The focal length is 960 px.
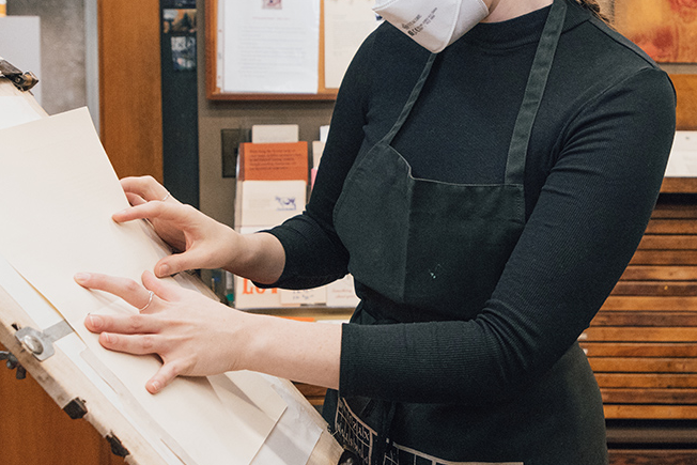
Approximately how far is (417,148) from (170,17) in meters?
1.49

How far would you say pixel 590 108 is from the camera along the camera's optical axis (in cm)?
111

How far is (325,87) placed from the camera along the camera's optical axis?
2.58m

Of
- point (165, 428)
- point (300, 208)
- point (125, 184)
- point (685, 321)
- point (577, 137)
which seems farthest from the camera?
point (685, 321)

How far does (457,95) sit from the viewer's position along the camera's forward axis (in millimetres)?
1310

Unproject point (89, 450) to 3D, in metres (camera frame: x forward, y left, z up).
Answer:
(2.75, 0.68, -0.58)

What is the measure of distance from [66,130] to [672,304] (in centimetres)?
246

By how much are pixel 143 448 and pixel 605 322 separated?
8.22ft

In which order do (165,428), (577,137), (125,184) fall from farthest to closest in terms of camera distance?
(125,184) > (577,137) > (165,428)

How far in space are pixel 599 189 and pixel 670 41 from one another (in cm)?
310

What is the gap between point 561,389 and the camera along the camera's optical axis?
1.33 meters

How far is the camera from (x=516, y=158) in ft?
3.88

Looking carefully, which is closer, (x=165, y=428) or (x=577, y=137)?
(x=165, y=428)

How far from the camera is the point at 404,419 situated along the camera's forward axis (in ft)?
4.44

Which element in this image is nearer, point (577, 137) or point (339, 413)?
point (577, 137)

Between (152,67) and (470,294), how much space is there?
1.65 m

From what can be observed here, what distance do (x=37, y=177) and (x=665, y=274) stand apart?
8.31ft

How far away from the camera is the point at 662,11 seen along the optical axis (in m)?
3.88

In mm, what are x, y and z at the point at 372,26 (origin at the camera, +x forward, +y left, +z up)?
(2564, -69, 553)

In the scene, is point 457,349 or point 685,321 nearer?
point 457,349

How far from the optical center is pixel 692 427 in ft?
10.4

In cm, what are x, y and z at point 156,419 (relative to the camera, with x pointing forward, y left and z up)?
(92, 17, -17)

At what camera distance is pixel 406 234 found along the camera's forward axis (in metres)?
1.25
